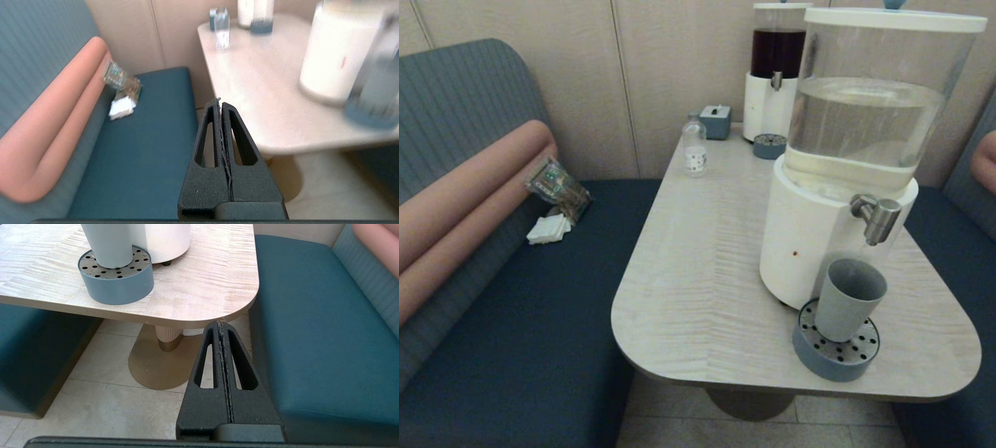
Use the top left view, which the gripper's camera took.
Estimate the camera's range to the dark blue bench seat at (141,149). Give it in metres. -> 0.956 m
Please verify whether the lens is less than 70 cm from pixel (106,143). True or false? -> false
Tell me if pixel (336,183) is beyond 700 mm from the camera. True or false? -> true
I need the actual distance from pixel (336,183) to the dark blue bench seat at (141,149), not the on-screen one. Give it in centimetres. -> 116.6 cm
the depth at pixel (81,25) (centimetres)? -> 112.9 cm
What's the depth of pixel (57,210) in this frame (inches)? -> 27.5 in
